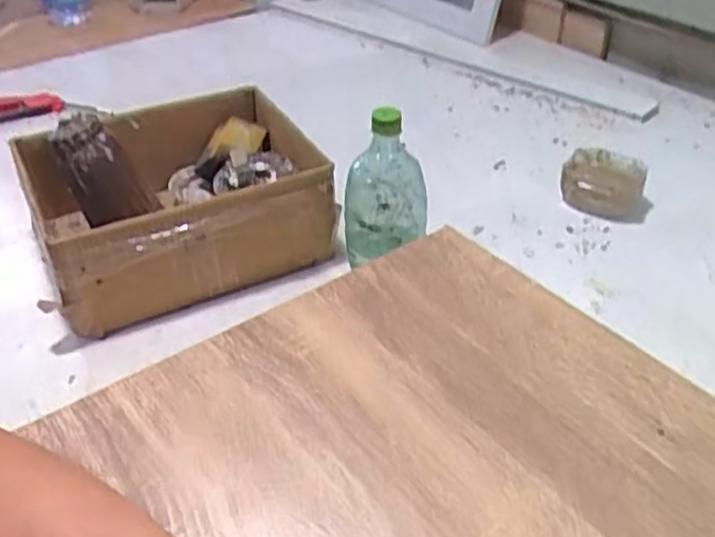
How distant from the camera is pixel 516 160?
1.022 m

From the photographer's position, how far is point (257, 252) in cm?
81.1

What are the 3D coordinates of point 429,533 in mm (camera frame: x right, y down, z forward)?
(37, 135, 373)

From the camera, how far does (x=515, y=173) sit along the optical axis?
101.0cm

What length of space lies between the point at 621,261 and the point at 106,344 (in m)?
0.580

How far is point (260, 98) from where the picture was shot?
840mm

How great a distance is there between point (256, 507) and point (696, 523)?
0.227 m

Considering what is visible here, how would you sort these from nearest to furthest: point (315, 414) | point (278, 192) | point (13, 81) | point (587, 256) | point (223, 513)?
point (223, 513) → point (315, 414) → point (278, 192) → point (587, 256) → point (13, 81)

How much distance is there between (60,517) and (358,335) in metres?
0.220

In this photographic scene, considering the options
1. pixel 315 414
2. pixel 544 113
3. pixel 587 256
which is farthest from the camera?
pixel 544 113

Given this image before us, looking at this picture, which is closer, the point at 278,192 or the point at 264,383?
the point at 264,383

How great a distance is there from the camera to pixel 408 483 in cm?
39.7

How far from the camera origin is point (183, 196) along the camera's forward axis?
0.954 m

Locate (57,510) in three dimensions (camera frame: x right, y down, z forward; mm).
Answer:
(-133, 107, 326)

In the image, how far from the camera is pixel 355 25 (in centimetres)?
129.5

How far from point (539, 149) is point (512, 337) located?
24.08 inches

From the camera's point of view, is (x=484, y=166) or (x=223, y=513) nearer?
(x=223, y=513)

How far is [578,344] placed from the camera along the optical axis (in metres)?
0.474

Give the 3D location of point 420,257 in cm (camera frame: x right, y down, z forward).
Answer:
(4.7, -0.8, 55.3)

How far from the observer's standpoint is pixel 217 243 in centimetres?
77.4

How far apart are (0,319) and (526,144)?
2.358ft

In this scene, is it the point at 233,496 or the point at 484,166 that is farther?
the point at 484,166

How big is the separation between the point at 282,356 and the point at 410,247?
146 mm
